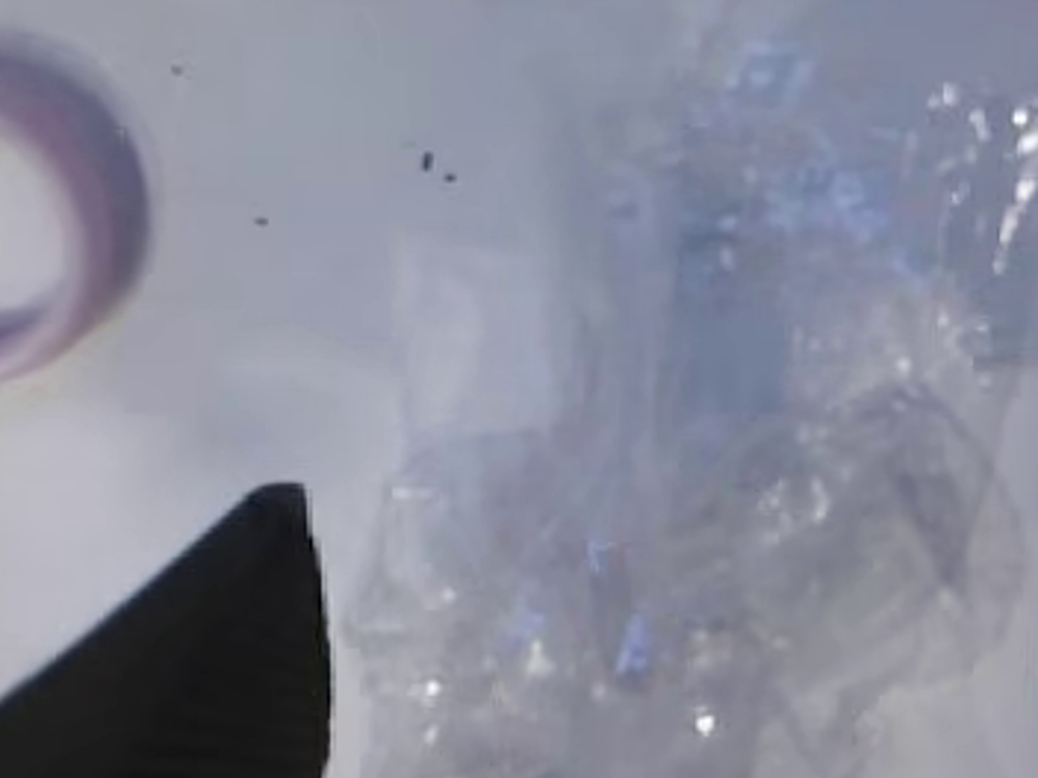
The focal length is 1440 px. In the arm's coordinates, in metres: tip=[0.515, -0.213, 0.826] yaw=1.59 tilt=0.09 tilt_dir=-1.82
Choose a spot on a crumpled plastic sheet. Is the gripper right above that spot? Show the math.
Crumpled plastic sheet: at (691, 508)
Going straight down, the gripper lands at: (704, 326)
Error right in the picture ≈ -0.001 m
Error up in the picture ≈ -0.022 m
Picture right, in the arm's axes = (cos(yaw), sin(yaw)) = (cos(1.59), sin(1.59)) = (-0.019, 1.000)
Picture up, in the arm's axes = (-sin(yaw), cos(yaw)) = (-1.000, -0.019)
Move = error right × picture right + error up × picture up = -0.001 × (-0.019, 1.000) + (-0.022) × (-1.000, -0.019) = (0.022, -0.001) m
New position = tip + move = (0.515, -0.213) + (0.022, -0.001) = (0.537, -0.214) m
Length of the move = √(0.022² + (-0.001)²) = 0.022 m
Lined up (within 0.02 m)? 0.022 ≥ 0.02, so no
